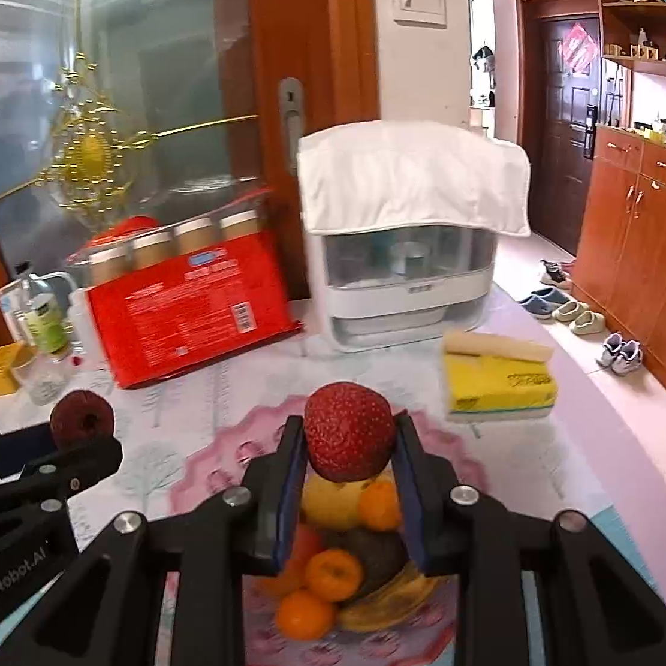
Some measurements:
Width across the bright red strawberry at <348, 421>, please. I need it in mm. roughly 28 mm
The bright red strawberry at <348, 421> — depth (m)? About 0.108 m.
